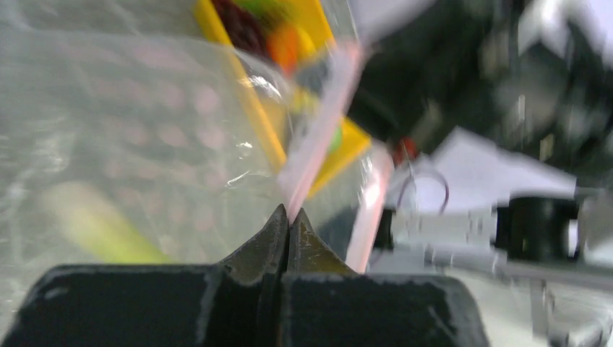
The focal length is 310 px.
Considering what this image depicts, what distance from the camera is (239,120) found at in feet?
1.787

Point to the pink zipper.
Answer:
(318, 137)

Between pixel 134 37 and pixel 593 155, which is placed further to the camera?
pixel 134 37

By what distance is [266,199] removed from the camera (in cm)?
57.4

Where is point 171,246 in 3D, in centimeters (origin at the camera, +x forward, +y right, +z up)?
(45.9, -19.8, -10.5)

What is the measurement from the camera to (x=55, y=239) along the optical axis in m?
0.371

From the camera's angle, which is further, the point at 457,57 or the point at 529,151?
the point at 529,151

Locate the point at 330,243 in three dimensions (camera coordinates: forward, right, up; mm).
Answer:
(675, 54, -148)

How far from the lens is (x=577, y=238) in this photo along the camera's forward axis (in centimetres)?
37.7

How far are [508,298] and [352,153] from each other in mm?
820

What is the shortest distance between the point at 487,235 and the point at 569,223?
3.65 inches

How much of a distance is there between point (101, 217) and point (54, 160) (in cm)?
8.8

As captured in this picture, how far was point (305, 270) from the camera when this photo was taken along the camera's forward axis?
7.7 cm

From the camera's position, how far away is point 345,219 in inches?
27.96

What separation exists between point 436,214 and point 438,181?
14.09 inches

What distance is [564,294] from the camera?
73.6 centimetres

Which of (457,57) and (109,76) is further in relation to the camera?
(109,76)

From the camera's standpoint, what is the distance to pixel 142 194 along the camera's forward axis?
43.7 cm
